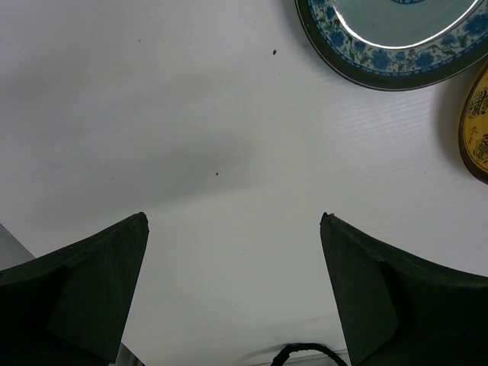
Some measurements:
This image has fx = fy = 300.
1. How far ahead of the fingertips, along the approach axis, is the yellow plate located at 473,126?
96 millimeters.
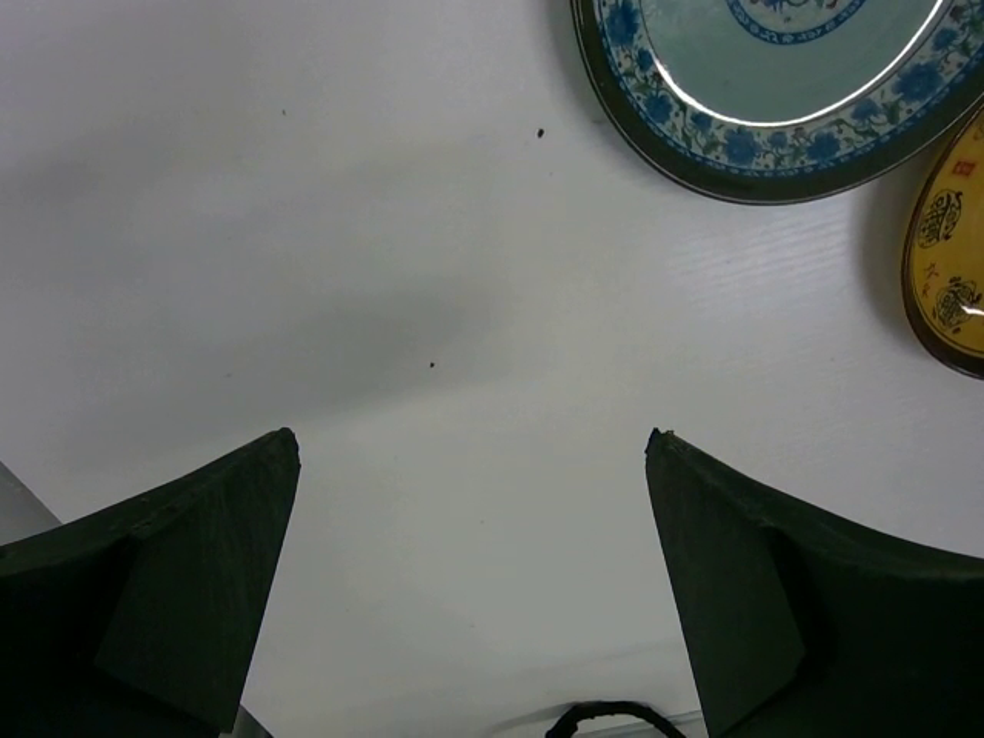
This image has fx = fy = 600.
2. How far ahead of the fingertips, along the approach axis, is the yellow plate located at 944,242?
107 millimeters.
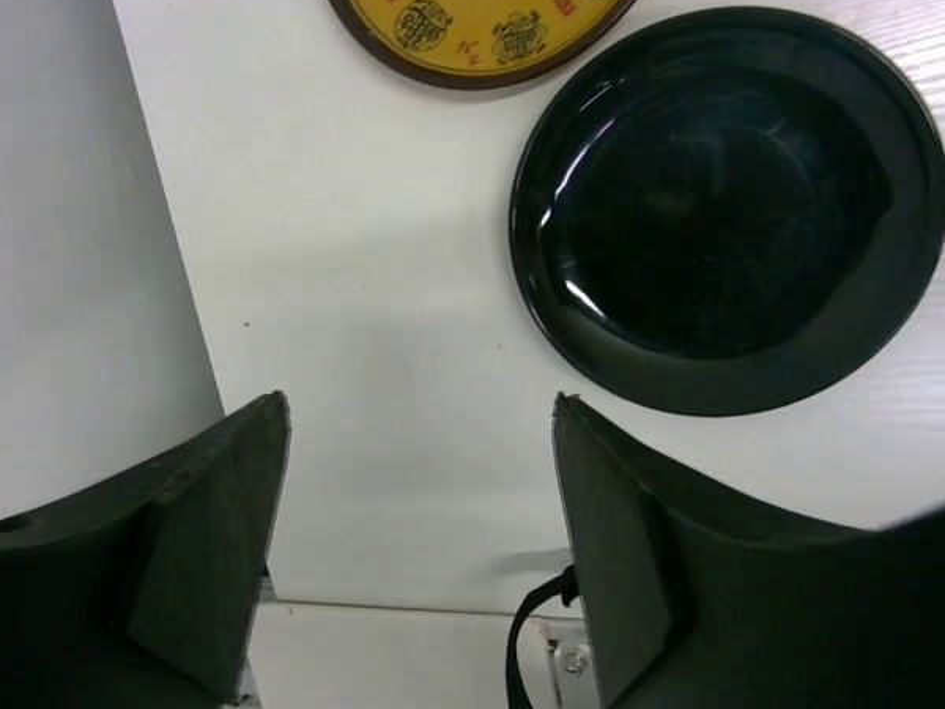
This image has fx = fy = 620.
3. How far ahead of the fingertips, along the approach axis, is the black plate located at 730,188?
107 millimeters.
